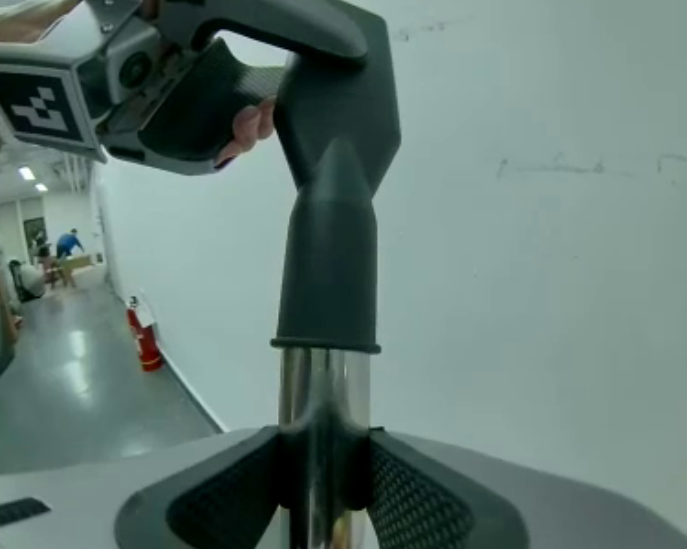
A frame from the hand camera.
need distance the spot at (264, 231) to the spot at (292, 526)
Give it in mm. 443 millimeters
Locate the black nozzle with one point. (336, 180)
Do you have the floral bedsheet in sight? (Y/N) N
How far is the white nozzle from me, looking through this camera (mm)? no white nozzle in this image
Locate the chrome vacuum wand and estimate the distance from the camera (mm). (323, 430), 88 millimeters
